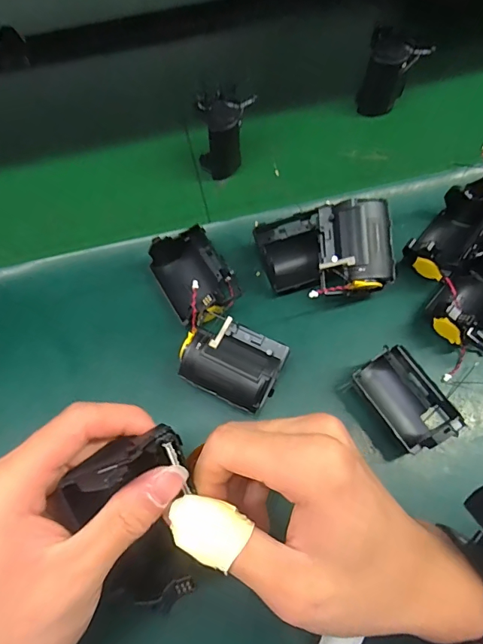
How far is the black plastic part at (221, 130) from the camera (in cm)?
39.5
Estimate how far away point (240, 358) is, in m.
0.29
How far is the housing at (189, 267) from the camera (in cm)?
34.3
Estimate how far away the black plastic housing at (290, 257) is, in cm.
35.4
